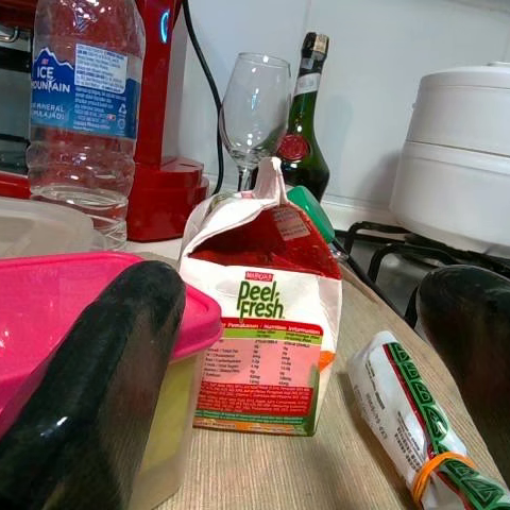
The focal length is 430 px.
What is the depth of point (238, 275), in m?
0.155
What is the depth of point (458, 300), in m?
0.084
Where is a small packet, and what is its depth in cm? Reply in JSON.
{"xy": [402, 413], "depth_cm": 15.7}
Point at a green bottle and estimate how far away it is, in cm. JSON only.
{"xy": [303, 164], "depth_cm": 49.7}
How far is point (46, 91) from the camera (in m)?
0.245
